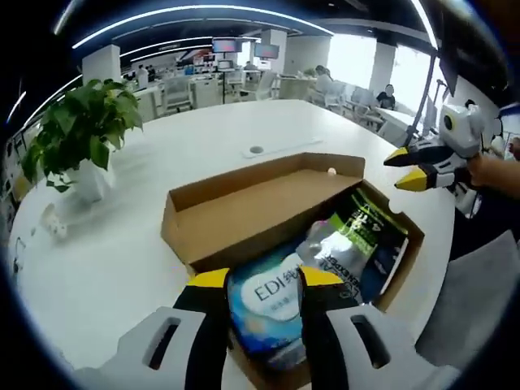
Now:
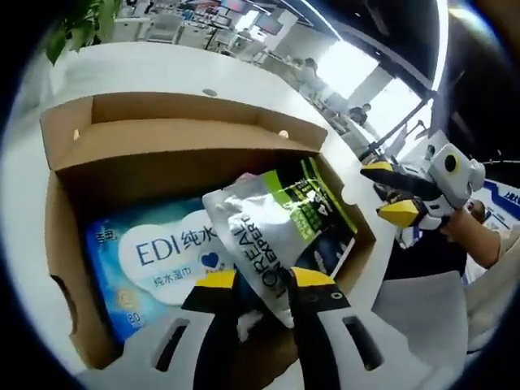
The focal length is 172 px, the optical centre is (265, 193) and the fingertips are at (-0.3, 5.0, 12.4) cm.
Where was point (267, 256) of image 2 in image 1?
[343, 273]
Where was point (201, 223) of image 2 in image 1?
[294, 263]
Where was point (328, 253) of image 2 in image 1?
[386, 258]
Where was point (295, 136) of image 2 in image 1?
[341, 171]
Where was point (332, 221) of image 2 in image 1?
[385, 233]
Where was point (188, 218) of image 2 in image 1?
[285, 262]
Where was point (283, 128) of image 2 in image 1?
[330, 166]
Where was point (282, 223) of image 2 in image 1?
[348, 248]
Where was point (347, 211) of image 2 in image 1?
[397, 220]
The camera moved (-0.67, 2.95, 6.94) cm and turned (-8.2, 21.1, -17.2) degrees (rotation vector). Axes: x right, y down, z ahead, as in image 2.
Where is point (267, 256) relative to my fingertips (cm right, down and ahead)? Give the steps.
Same point in image 1: (343, 273)
Lens distortion: too large to triangulate
Depth ≈ 12.1 cm
Right of the camera ≈ 0.1 cm
Down from the camera ≈ 4.7 cm
From the fingertips = (right, down, depth) − fingertips = (0.1, 4.7, 12.1) − (-0.3, 5.0, 12.4) = (0.4, -0.3, -0.3) cm
Between the fingers? yes
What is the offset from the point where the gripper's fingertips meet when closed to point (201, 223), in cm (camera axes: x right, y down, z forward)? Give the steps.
Same point in image 1: (294, 263)
Lens distortion: too large to triangulate
Depth ≈ 14.8 cm
Right of the camera ≈ -5.9 cm
Down from the camera ≈ 2.8 cm
From the fingertips = (right, down, depth) − fingertips = (-5.9, 2.8, 14.8) − (-0.3, 5.0, 12.4) = (-5.6, -2.2, 2.4) cm
Between the fingers? no
